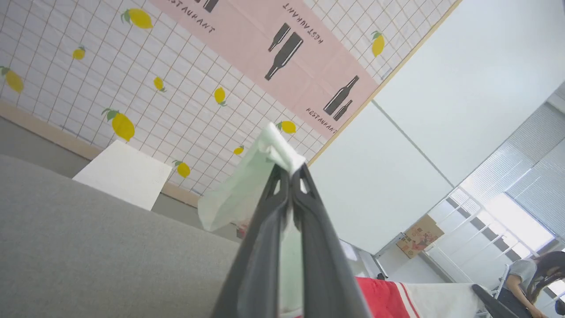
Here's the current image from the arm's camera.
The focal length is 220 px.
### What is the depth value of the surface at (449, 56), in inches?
Looks like 41.9 in.

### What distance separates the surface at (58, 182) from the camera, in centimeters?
The surface at (58, 182) sits about 33.3 cm away.

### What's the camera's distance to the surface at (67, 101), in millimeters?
The depth is 728 mm.

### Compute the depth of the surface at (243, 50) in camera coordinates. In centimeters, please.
I'd estimate 74.0 cm.

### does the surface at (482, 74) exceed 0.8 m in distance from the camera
yep

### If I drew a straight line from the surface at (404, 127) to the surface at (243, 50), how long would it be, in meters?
About 0.982 m.

